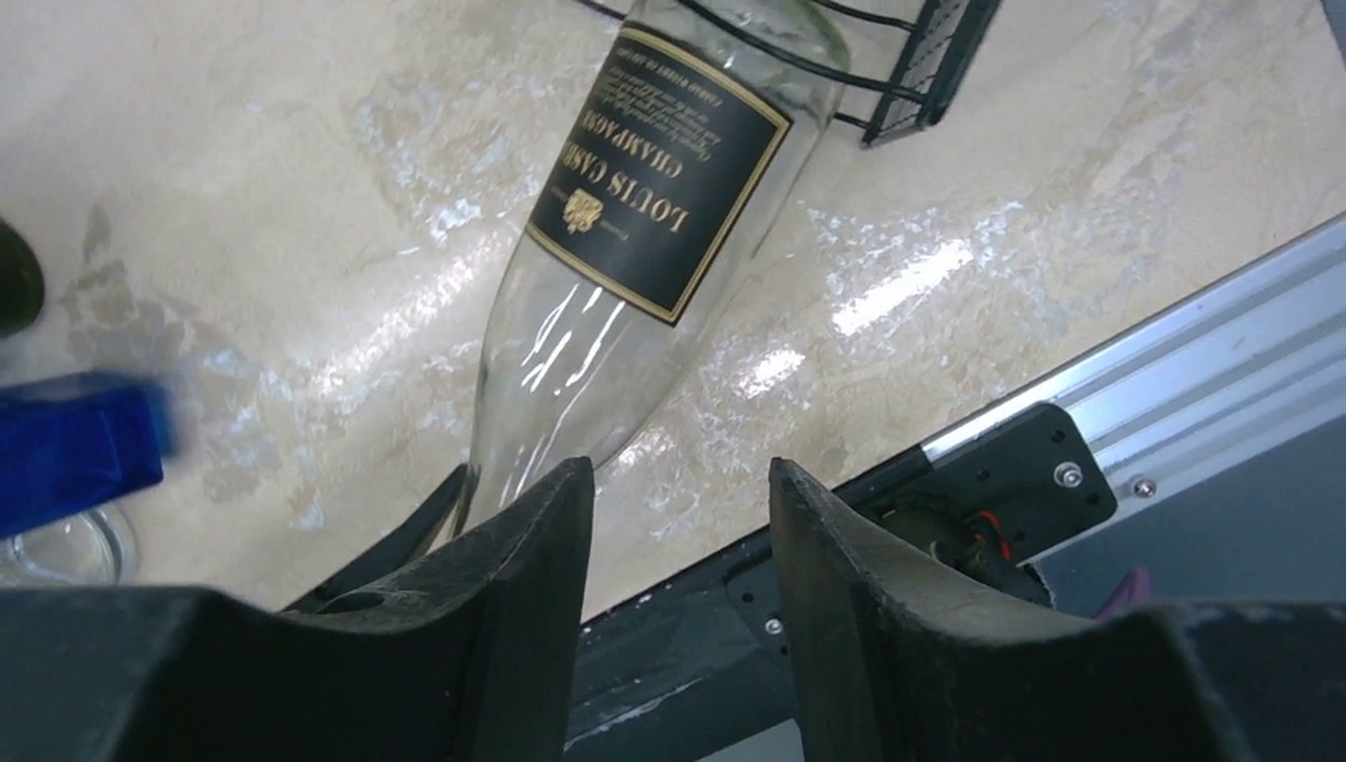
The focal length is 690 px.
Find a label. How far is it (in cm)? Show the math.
Location: (675, 138)
Edge pixels: (590, 278), (713, 65)
Size in pixels = √((713 - 590)² + (278 - 65)²) = 246 px
Real size ≈ 8.0 cm
Depth = focal length · real size / size in pixels = 690 · 8.0 / 246 = 22.4 cm
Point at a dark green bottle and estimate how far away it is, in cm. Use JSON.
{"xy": [21, 284], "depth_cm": 36.3}
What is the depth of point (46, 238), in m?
0.368
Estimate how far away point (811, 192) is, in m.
0.327
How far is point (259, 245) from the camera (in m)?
0.358
